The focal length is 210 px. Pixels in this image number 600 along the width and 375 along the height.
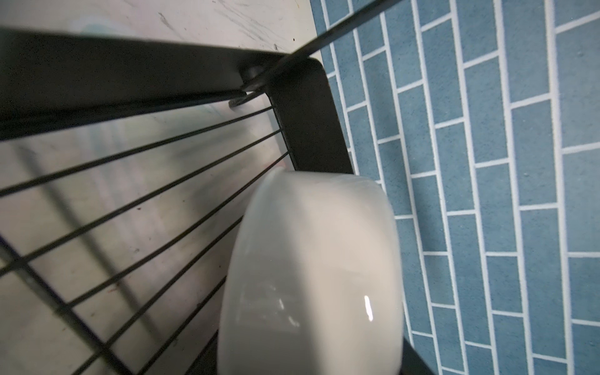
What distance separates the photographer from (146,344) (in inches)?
3.91

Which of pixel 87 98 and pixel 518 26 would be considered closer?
pixel 87 98

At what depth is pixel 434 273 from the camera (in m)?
0.359

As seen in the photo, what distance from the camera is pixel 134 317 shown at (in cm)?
9.7

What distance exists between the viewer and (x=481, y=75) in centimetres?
27.2

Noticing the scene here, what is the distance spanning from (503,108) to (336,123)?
0.857 ft

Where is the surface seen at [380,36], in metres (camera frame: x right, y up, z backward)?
(0.113, 0.224, -0.316)

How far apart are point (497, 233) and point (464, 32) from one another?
25.8 centimetres

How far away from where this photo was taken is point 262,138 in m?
0.176

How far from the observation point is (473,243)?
0.320 meters

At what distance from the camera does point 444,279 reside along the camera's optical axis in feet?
1.158

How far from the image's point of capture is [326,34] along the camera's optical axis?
0.267 feet

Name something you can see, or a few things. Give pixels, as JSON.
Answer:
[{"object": "glossy cream bowl", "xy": [311, 276]}]

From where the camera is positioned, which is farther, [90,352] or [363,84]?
[363,84]

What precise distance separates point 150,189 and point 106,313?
2.13 inches

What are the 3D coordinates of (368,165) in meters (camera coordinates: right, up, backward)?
(0.111, 0.050, -0.370)

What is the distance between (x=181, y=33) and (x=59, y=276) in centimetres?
13.9

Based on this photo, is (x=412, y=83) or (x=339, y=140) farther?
(x=412, y=83)
